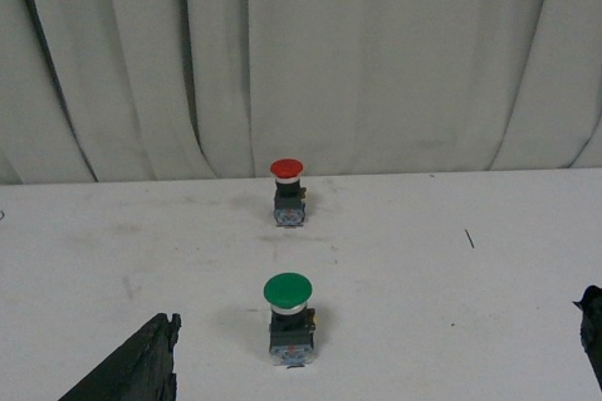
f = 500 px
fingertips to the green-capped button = 295 mm
